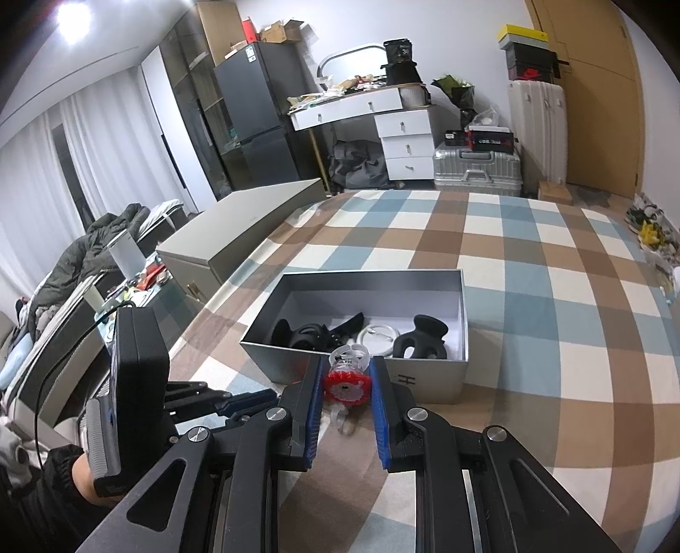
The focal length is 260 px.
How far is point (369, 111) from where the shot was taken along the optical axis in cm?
131.1

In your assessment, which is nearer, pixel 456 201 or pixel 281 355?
pixel 281 355

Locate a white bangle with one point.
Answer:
(378, 336)

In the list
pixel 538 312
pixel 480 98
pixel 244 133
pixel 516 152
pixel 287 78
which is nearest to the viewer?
pixel 538 312

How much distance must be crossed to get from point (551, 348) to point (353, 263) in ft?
0.926

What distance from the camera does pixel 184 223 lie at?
1.488 metres

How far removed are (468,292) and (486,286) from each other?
1.03 inches

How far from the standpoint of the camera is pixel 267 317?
9.74 inches

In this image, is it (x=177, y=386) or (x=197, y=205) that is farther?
(x=197, y=205)

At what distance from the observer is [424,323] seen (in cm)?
21.0

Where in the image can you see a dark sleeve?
[64, 481]

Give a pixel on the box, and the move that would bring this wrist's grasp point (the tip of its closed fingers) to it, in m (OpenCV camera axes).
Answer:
[429, 379], offset (0.056, 0.022, 0.041)

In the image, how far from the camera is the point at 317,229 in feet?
1.609

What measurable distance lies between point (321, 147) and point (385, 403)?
2.203 meters

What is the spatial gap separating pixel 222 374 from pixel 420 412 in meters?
0.267

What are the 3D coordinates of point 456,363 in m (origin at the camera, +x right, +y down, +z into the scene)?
(0.069, 0.043, 0.152)

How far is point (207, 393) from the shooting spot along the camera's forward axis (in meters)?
0.196

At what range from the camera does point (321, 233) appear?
0.475 m

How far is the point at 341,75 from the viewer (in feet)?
4.842

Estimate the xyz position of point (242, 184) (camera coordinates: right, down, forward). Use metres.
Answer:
(-1.048, -1.094, 2.280)
